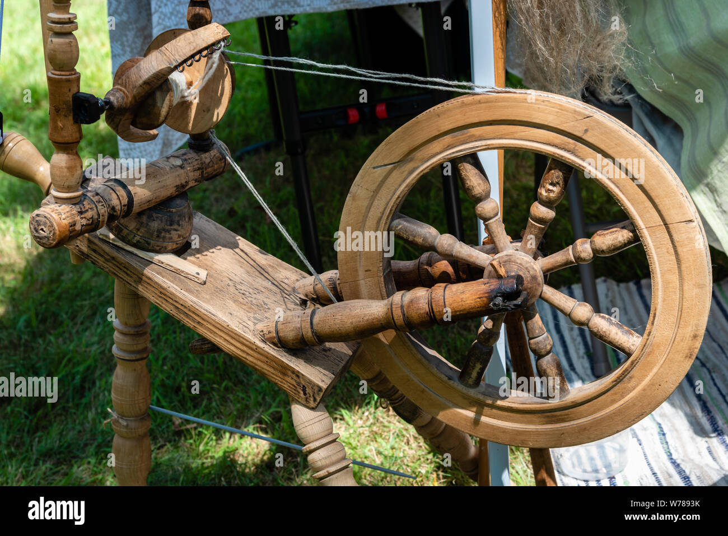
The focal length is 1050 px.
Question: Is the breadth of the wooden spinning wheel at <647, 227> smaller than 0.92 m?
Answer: yep

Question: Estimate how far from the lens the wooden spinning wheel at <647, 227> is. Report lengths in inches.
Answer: 53.1

